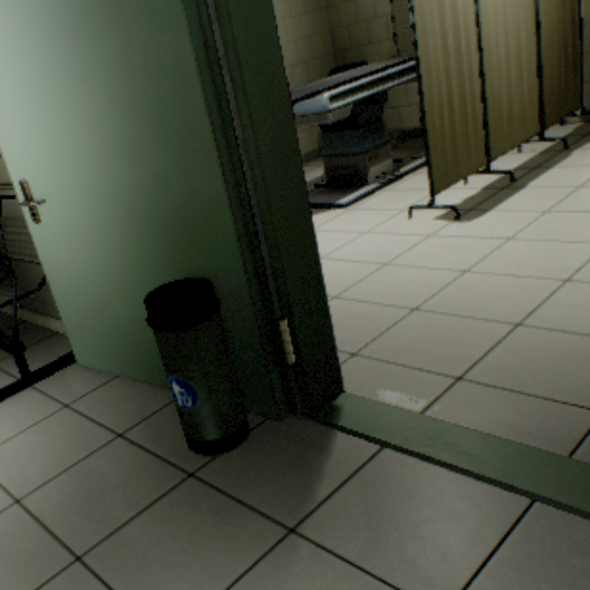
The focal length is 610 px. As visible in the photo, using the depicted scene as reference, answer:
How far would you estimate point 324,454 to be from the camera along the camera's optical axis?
88.0 inches

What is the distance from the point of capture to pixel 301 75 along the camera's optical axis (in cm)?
732

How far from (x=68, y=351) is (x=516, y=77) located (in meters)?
3.97

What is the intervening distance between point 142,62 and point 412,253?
233cm

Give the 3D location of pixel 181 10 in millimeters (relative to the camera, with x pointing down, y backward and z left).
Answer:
(-869, -1866, 361)

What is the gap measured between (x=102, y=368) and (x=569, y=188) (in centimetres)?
335

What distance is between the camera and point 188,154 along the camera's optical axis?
2.10m

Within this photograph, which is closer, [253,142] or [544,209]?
[253,142]

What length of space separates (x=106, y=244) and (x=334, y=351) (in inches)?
42.7

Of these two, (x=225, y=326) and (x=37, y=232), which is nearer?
(x=225, y=326)

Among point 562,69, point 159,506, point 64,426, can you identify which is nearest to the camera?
point 159,506

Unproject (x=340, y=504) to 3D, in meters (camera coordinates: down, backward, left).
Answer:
(0.67, -1.99, -0.13)

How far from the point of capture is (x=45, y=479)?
2341 mm

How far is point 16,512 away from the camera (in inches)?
85.5

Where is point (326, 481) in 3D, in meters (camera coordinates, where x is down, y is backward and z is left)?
(0.63, -2.10, -0.09)

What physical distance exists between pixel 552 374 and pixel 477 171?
2.88 meters

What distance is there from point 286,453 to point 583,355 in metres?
1.21

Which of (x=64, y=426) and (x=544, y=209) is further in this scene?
(x=544, y=209)

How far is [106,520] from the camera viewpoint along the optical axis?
2064mm

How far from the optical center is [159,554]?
1880 millimetres

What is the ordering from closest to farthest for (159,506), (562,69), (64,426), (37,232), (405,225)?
(159,506)
(64,426)
(37,232)
(405,225)
(562,69)

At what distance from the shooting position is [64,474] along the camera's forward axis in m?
2.36

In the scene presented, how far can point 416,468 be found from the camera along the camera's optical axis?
2101 millimetres
